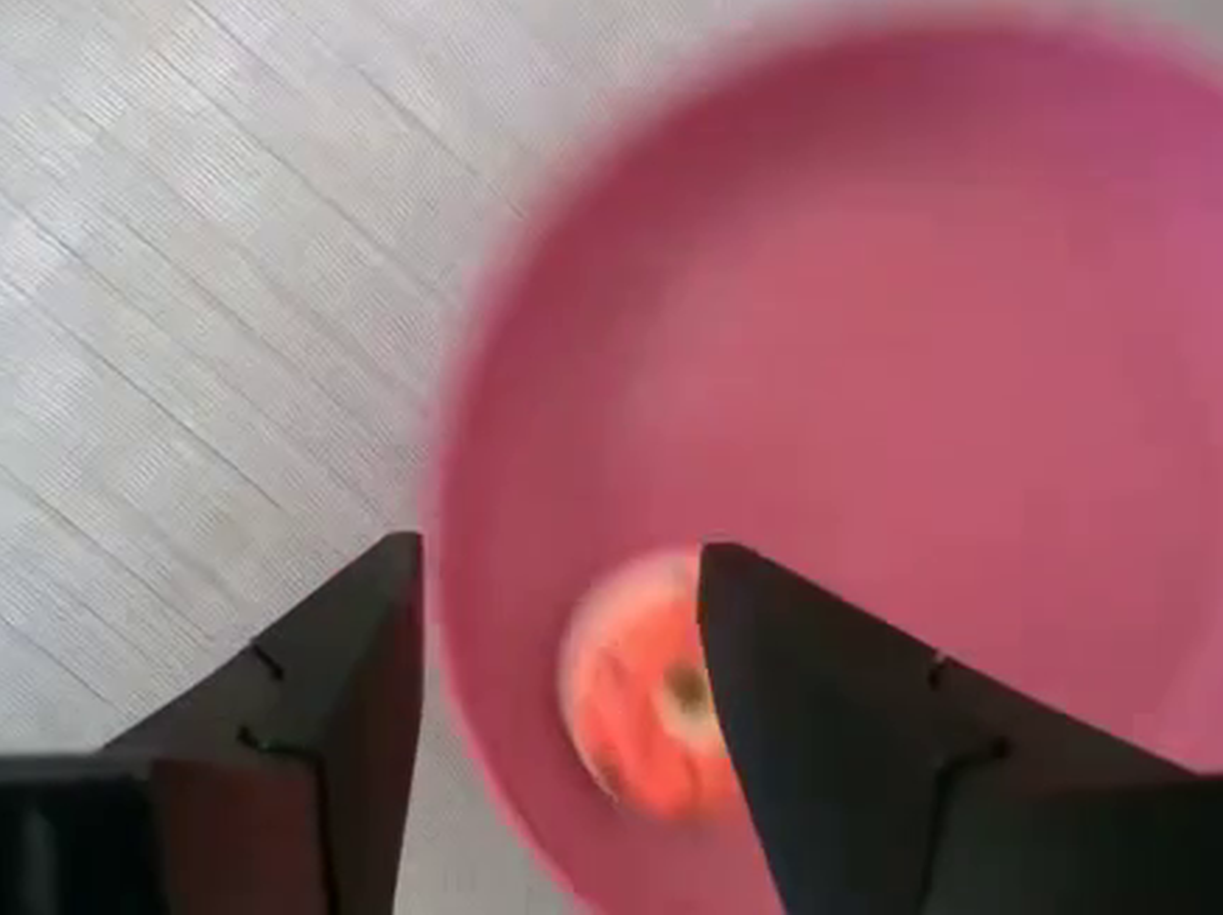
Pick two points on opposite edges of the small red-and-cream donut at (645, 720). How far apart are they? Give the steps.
True span ~ 4.8 cm
Edge pixels: (618, 569), (661, 817)
Span in the image = sqrt((661 - 618)**2 + (817 - 569)**2) = 252 px
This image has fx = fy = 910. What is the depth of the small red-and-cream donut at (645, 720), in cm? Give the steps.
Depth = focal length * true span / span in the image = 910 * 4.8 / 252 = 17.3 cm
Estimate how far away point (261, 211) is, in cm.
18.5
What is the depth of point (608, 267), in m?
0.174
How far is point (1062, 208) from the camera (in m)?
0.186
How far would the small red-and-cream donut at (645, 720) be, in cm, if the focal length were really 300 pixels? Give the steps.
Depth = focal length * true span / span in the image = 300 * 4.8 / 252 = 5.7 cm
